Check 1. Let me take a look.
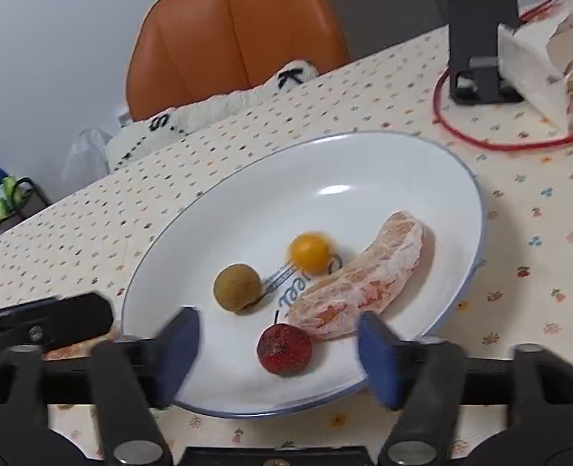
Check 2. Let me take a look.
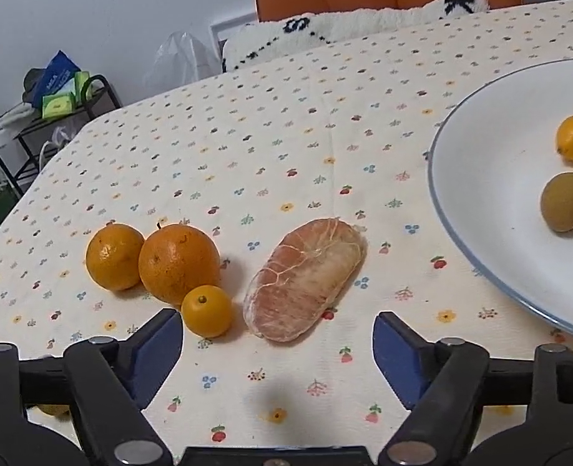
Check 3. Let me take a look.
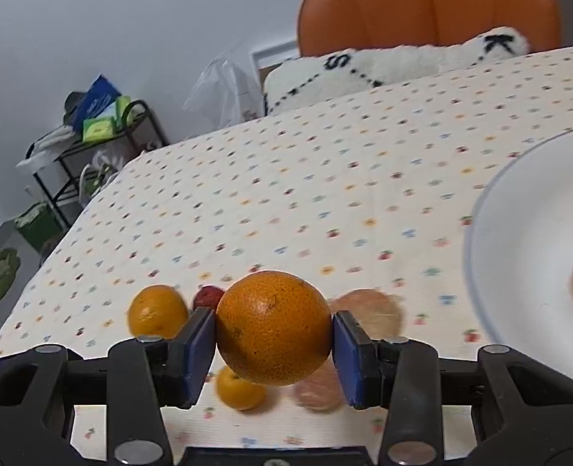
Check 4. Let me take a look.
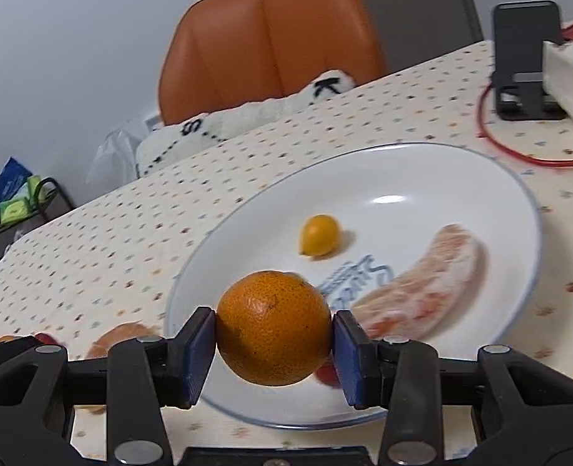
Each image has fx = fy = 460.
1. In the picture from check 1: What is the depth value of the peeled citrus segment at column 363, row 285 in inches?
It's 8.4 in away.
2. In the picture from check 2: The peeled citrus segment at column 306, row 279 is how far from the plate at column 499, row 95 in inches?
Estimated: 5.9 in.
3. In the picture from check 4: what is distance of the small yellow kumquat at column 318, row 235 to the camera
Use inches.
Maybe 11.4 in.
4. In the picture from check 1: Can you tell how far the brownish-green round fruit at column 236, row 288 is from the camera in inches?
10.2 in.
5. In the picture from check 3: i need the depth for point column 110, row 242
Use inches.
16.4 in or so.
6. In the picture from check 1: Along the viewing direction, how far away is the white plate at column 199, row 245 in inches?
12.2 in, roughly.
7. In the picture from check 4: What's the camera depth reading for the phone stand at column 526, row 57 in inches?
13.2 in or so.
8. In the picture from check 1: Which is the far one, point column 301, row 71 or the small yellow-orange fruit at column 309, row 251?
That's point column 301, row 71.
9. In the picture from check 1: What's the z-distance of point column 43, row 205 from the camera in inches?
Looks like 73.8 in.
